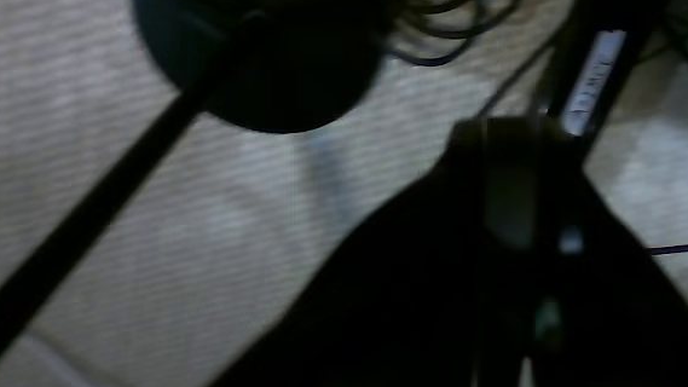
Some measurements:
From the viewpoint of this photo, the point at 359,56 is 0.604 meters away.
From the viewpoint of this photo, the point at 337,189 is 0.678 meters away.
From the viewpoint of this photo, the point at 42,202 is 0.795 meters away.
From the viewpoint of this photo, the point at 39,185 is 0.784 meters away.
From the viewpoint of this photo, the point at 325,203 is 0.689 meters away.
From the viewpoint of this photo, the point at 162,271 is 0.768 meters away.
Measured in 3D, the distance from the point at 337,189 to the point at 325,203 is 0.022 meters.
